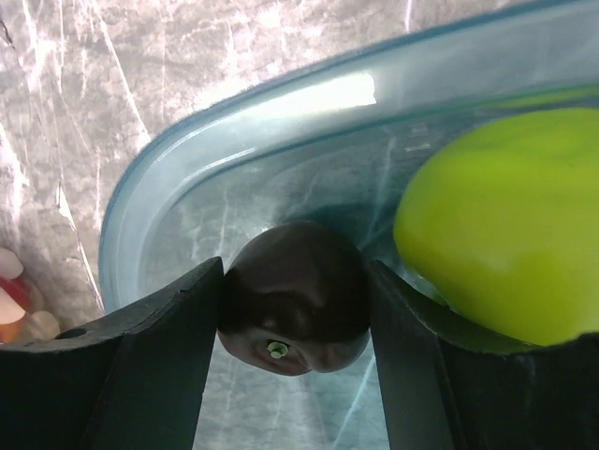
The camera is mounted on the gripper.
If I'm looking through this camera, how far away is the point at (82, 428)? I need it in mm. 63
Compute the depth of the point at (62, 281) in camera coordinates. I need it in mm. 263
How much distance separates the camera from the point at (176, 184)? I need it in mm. 198
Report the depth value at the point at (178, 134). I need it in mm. 186
